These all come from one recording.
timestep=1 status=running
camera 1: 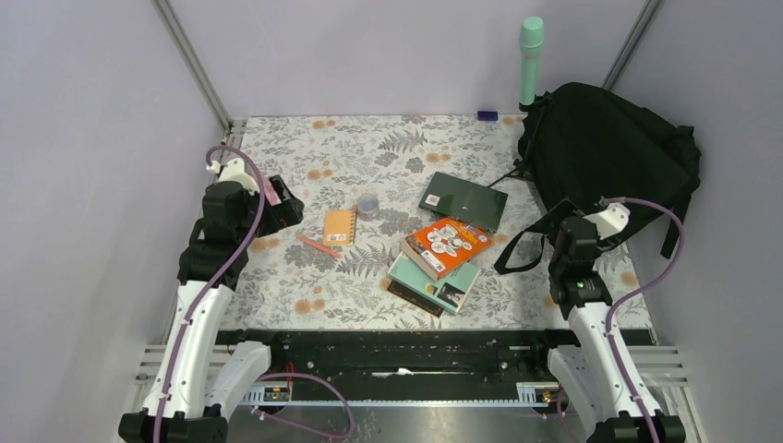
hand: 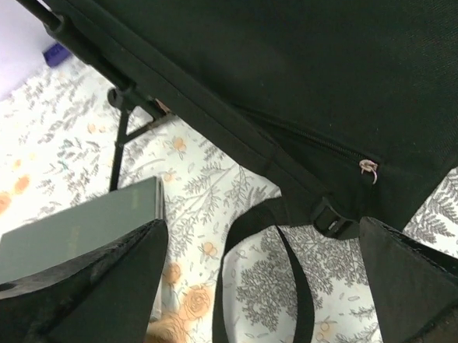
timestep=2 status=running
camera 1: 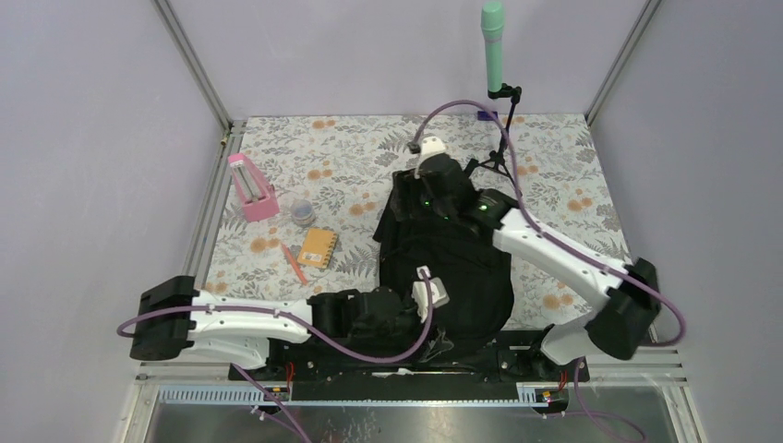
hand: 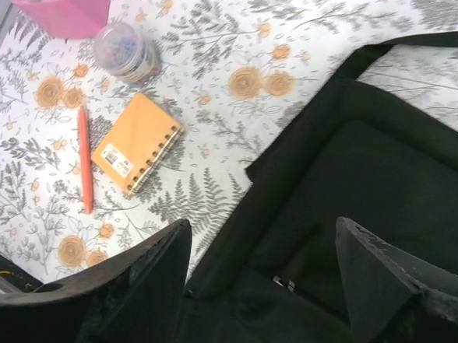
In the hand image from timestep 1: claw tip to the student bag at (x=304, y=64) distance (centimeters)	12.0
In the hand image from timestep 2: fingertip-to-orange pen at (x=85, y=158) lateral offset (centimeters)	left: 22.8
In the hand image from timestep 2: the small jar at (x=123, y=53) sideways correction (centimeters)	left: 15.7
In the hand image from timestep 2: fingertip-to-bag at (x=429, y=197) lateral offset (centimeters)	right: 12.0
